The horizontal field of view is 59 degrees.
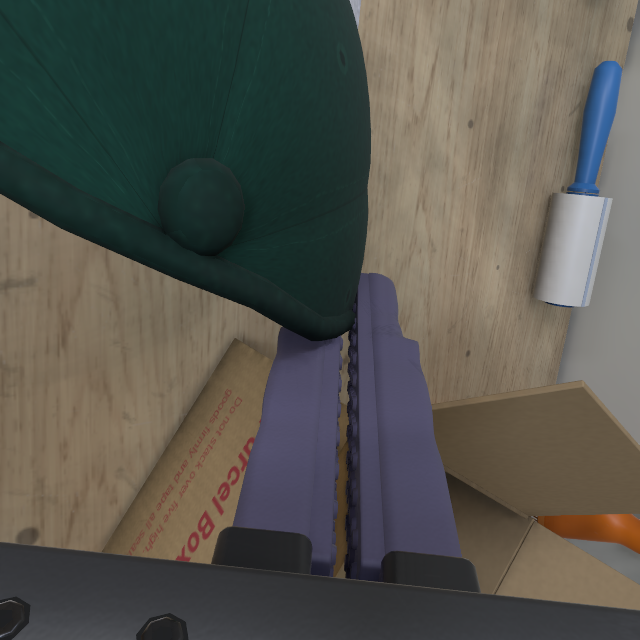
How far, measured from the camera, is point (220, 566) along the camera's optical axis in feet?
0.200

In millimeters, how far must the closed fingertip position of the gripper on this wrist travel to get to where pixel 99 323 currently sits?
204

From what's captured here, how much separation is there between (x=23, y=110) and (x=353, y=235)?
0.233ft

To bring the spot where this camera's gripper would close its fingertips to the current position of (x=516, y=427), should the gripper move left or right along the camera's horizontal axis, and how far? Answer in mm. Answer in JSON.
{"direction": "right", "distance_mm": 82}

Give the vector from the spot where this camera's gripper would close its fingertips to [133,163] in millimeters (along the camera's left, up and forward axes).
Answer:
(33, 14, -91)

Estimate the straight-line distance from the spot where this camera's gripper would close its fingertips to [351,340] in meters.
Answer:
0.030

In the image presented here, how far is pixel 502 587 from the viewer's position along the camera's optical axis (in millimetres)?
393

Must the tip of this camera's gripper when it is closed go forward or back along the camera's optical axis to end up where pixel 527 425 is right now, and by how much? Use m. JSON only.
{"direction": "forward", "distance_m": 0.088}

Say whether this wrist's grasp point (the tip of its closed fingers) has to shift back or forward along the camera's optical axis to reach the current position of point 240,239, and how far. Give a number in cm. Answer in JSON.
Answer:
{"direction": "back", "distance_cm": 7.8}

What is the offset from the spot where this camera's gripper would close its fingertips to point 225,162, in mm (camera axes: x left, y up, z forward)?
(22, 17, -83)

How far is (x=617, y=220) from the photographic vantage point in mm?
577

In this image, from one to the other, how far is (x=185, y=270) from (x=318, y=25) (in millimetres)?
54

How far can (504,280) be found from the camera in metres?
0.534

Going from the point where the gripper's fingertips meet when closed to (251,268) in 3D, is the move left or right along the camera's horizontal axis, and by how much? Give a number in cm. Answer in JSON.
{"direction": "left", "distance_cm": 1.9}

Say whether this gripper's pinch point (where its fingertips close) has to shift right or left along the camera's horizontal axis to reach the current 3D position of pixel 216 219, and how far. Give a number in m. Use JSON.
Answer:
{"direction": "left", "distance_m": 0.022}

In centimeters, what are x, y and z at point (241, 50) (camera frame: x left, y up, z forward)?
(1.2, 4.2, 8.7)

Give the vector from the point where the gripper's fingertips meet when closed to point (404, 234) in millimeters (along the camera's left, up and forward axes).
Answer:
(-58, 60, 275)

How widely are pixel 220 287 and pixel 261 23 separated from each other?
4.3cm

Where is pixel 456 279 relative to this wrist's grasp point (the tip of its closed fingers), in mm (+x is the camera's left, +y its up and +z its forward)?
(-111, 28, 325)

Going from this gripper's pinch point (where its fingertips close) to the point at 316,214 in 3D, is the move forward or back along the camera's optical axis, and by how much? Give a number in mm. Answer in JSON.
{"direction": "back", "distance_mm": 61}
